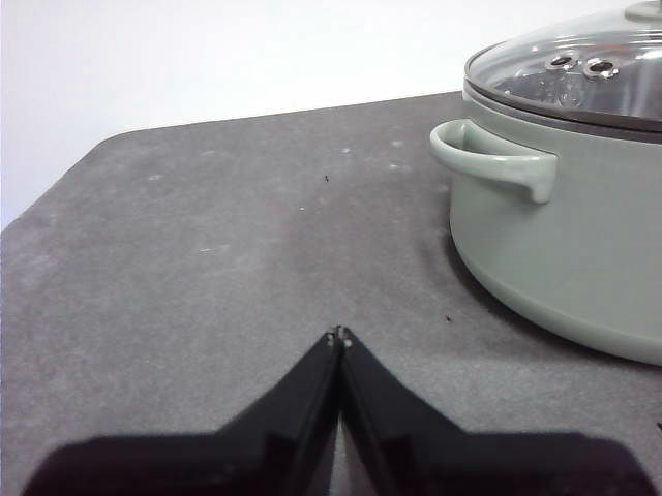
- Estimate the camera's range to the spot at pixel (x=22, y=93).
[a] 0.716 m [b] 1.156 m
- [a] 0.716 m
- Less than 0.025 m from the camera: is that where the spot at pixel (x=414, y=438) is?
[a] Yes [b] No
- [b] No
